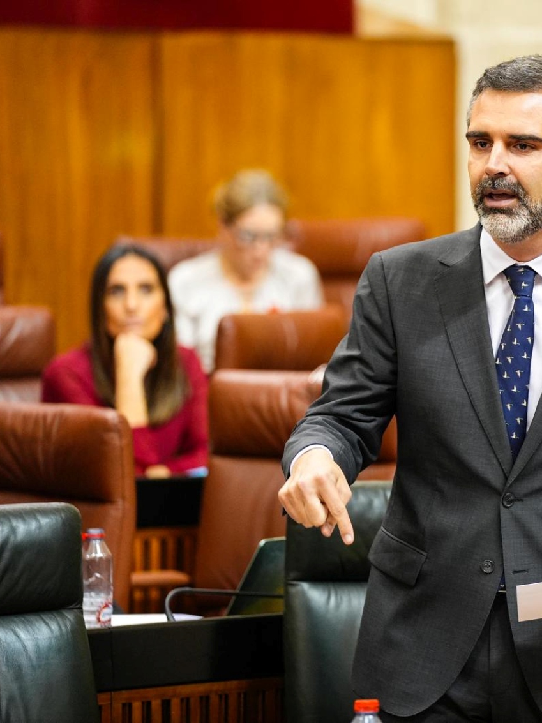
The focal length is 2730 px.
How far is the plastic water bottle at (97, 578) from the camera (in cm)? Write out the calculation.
Endpoints: (98, 528), (97, 627)
Actual size ≈ 20.4 cm
Size in pixels = √((98 − 97)² + (627 − 528)²) = 99 px
Depth = focal length × actual size / size in pixels = 2730 × 20.4 / 99 = 562.5 cm
